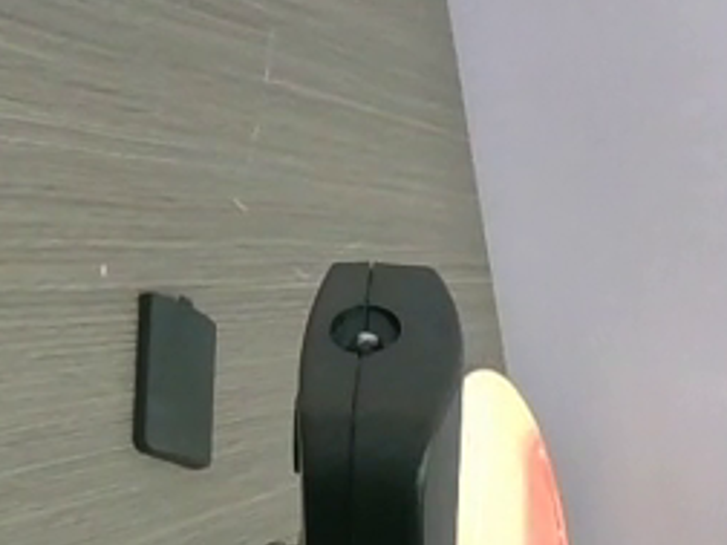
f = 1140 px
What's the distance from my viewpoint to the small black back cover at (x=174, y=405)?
The depth is 393 millimetres.
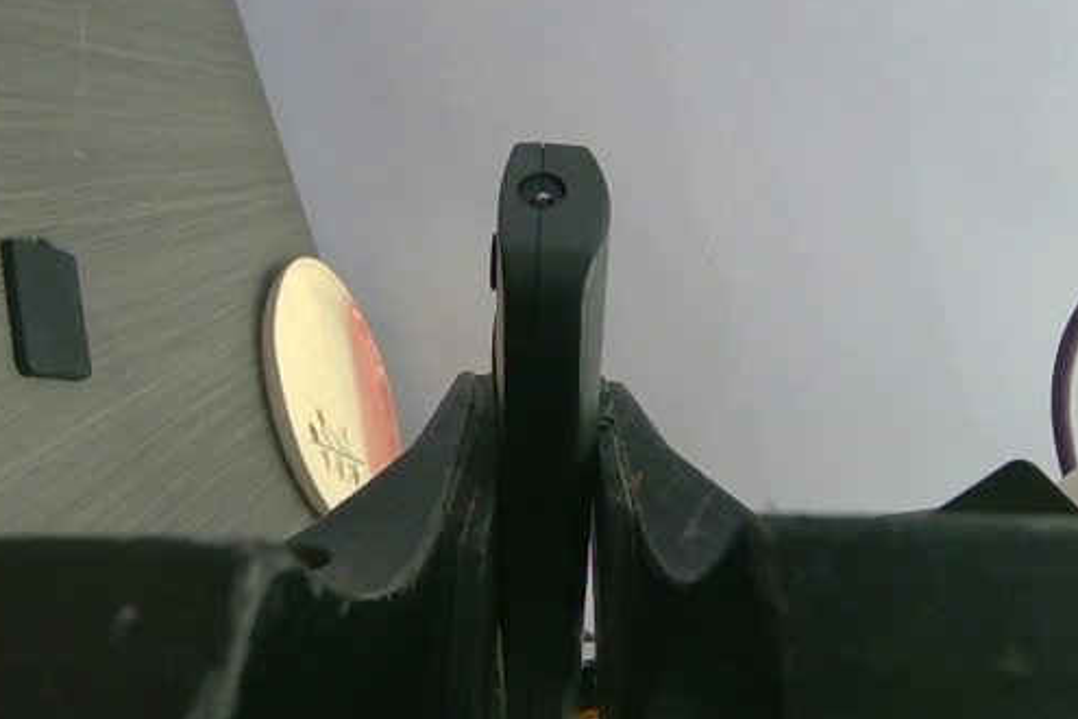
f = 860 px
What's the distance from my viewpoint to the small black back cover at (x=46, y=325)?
The depth is 345 millimetres.
